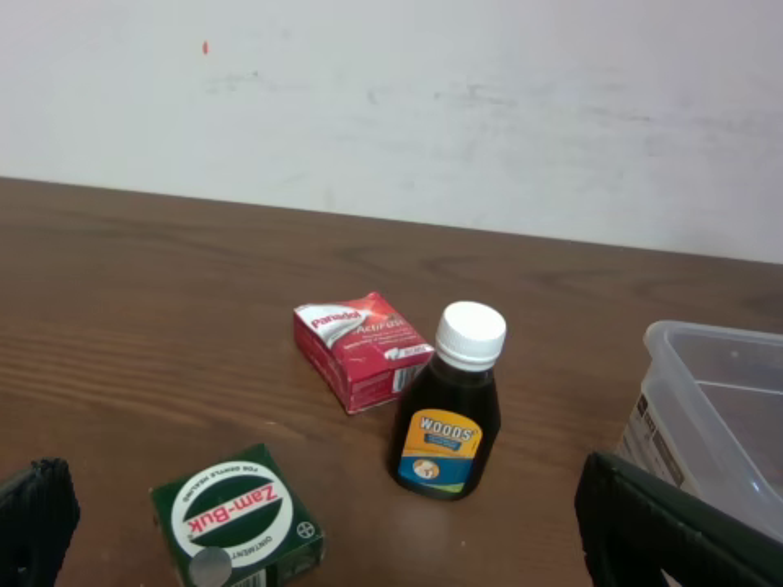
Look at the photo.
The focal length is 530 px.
In this image, is the red-and-white packet less than 0.4 m from the tips of the fingers? Reply YES or NO.
YES
What's the planar correction from the current tool axis to the green box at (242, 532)?
Roughly 0.032 m to the left and 0.128 m down.
How far away along the pointing direction is the green box from the gripper fingertips?
Approx. 0.095 m.
